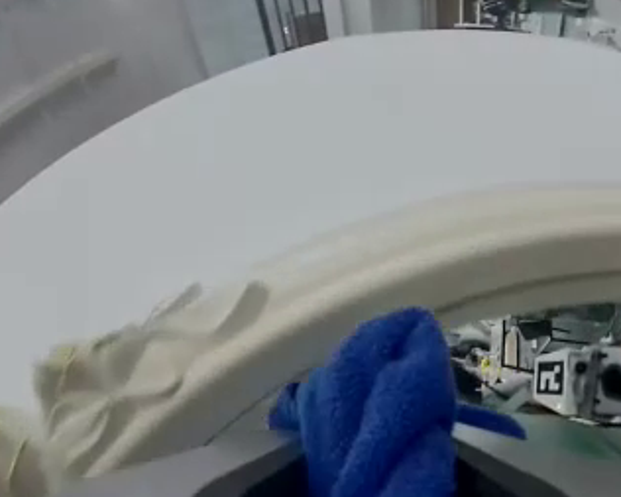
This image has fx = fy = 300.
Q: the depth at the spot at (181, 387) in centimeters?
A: 10.4 centimeters
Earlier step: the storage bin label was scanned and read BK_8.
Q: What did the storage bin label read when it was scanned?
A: BK_8
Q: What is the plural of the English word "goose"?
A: Geese
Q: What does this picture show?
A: A gripper holds a blue cloth against a curved cream frame with carved decoration, with a white surface behind it and cluttered equipment at the lower right.
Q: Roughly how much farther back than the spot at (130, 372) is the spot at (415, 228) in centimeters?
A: 2.6 centimeters
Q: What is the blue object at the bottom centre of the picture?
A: It is a bunched-up blue cloth.
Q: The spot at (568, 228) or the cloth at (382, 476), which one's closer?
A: The cloth at (382, 476)
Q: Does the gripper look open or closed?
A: Closed around an item
